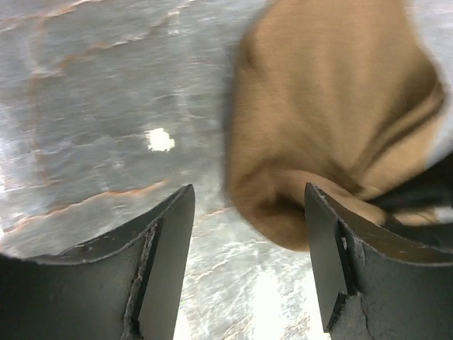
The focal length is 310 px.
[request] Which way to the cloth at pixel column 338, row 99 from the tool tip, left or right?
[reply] My answer: right.
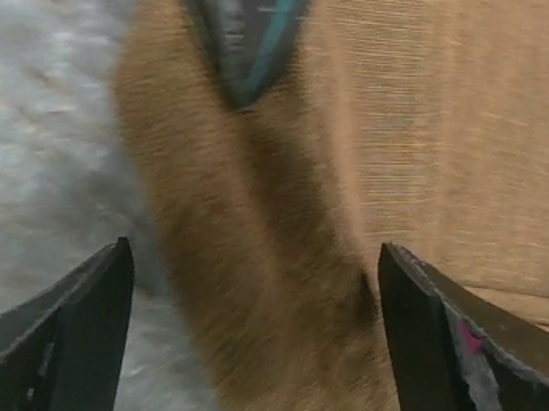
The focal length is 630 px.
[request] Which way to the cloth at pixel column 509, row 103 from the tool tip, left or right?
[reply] My answer: right.
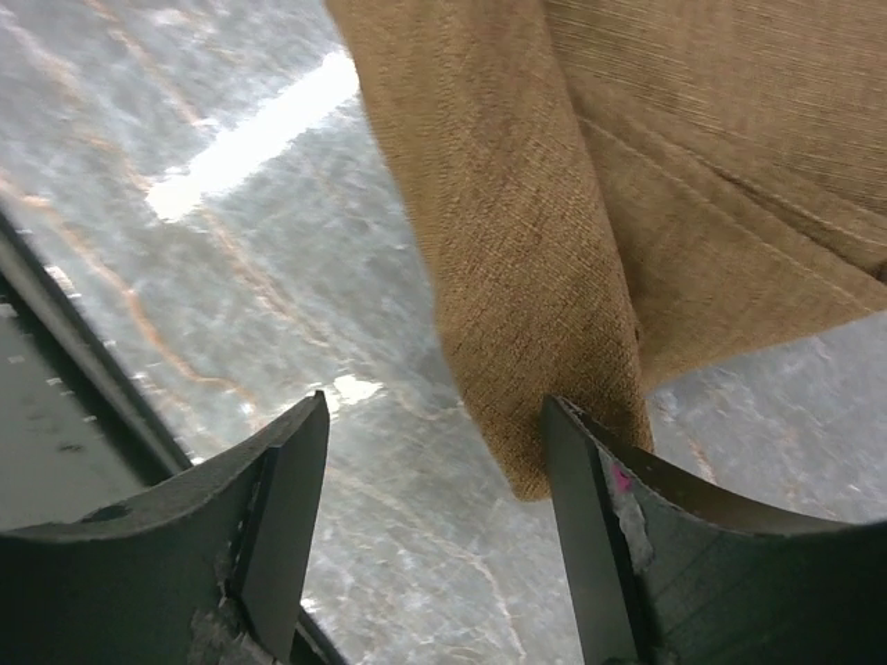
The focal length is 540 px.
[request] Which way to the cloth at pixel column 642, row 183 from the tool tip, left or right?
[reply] My answer: right.
